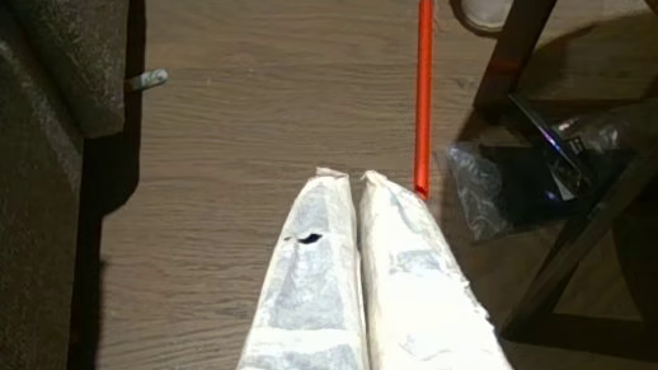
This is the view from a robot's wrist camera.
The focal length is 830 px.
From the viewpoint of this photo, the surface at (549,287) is 631 millimeters away.
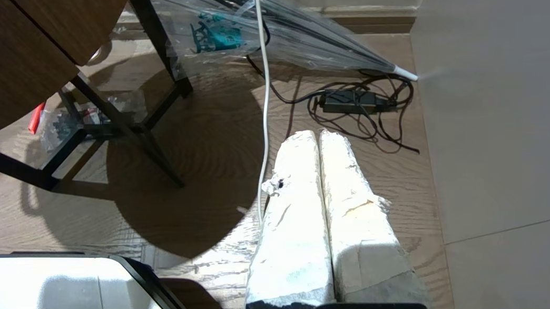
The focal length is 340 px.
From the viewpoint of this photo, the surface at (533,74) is 368 millimeters away.
